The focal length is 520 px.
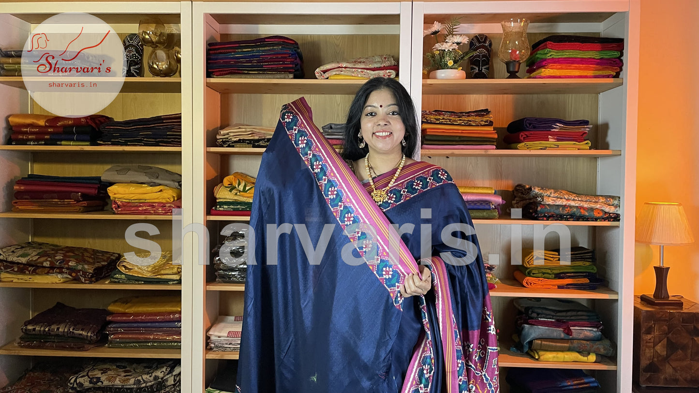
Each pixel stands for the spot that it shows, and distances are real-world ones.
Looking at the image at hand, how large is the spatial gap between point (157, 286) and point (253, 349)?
125cm

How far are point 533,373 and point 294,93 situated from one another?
1965 mm

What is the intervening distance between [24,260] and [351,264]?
203 centimetres

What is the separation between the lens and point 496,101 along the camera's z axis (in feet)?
9.45

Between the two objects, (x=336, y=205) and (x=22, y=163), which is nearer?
(x=336, y=205)

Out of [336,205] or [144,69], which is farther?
[144,69]

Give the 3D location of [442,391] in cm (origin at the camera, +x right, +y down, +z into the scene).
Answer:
(27, 57, 151)

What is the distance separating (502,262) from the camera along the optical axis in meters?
2.91

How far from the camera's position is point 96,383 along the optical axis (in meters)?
2.61

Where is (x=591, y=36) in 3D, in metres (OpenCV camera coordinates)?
(1.28, -0.85, 2.74)

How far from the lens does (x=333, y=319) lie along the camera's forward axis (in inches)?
59.1

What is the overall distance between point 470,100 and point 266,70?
1134mm

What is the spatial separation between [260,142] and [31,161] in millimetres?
1401

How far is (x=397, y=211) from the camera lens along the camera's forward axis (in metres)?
1.58

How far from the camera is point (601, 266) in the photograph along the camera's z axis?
9.04ft

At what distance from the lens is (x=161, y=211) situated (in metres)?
2.62

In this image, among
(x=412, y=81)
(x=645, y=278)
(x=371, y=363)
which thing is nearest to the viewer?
(x=371, y=363)

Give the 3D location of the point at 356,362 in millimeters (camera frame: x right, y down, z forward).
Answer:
(19, 473, 1473)

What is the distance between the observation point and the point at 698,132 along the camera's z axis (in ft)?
9.25

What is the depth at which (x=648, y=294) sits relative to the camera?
2.84m

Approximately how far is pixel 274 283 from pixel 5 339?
2.04 m

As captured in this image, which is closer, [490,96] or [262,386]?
[262,386]

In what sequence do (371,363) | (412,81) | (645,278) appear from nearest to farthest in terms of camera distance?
(371,363) < (412,81) < (645,278)
